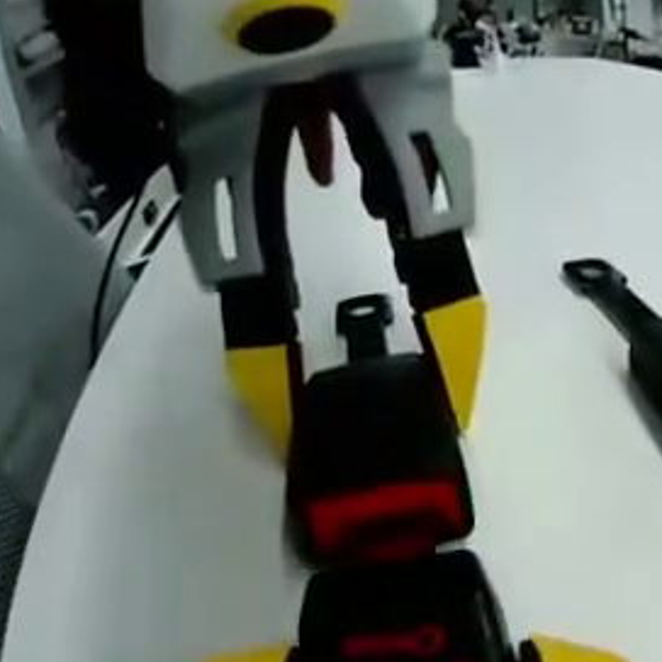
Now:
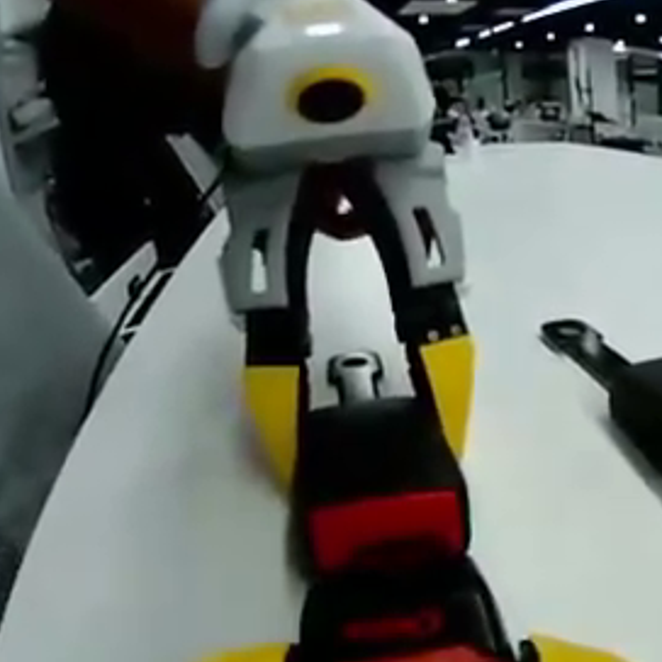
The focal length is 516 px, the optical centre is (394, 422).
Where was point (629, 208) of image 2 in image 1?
[661, 133]
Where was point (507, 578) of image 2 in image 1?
[510, 564]
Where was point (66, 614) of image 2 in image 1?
[75, 582]
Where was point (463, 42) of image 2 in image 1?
out of view
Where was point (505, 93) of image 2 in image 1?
[535, 6]
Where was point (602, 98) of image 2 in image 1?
[636, 15]
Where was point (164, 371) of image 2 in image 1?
[171, 312]
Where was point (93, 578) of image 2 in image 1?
[100, 543]
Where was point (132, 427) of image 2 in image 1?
[138, 376]
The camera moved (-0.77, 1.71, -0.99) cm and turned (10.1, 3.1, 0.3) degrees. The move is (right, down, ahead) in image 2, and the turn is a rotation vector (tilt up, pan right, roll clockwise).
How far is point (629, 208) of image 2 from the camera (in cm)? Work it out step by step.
Same point in image 1: (661, 133)
Lens distortion: too large to triangulate
Estimated depth ~ 55.9 cm
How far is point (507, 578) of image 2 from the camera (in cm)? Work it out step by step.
Same point in image 1: (510, 564)
Lens distortion: too large to triangulate
Estimated depth ~ 14.9 cm
